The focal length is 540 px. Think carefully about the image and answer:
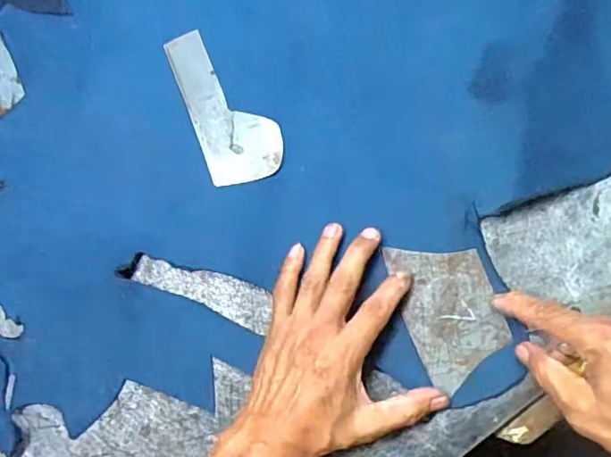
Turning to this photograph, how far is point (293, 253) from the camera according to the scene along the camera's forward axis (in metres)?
0.408

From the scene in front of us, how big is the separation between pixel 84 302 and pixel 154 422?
11.4cm

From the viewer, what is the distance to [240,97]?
43.3 centimetres

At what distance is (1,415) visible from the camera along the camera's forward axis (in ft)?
1.448

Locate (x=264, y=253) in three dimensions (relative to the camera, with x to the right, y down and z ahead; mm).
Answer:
(-32, 19, 419)

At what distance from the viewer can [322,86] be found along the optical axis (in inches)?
16.90

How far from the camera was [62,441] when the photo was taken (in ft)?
1.435

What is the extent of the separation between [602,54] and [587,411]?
0.812 ft

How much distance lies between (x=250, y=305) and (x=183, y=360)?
70mm

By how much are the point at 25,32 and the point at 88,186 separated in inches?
5.96

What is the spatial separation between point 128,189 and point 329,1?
229 mm

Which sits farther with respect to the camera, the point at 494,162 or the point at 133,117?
the point at 133,117

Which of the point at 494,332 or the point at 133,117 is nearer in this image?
the point at 494,332

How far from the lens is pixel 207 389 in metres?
0.421

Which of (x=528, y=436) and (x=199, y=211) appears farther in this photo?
(x=199, y=211)

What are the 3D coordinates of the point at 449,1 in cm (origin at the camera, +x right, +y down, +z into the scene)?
(11.4, -17.9, 42.2)

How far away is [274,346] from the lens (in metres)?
0.389

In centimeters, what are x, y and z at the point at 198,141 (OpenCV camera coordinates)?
(-8.6, -7.0, 43.3)

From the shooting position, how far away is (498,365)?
381 mm

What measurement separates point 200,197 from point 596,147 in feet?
0.968

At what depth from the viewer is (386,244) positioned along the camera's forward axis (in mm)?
409
